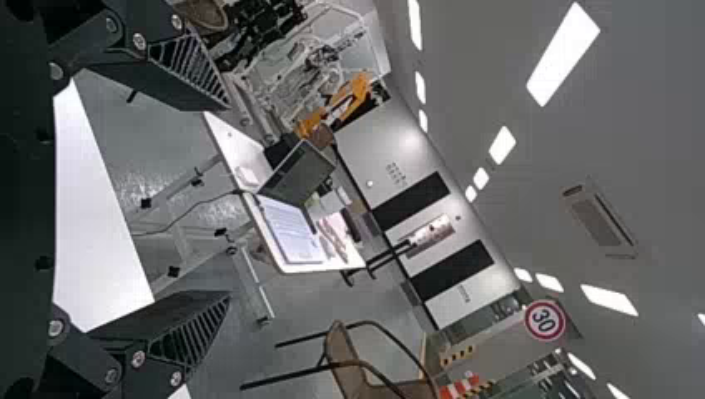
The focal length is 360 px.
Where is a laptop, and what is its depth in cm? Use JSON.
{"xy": [305, 170], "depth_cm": 125.5}
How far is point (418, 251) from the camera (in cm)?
877.7
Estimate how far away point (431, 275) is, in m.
8.805
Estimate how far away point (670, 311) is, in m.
3.379
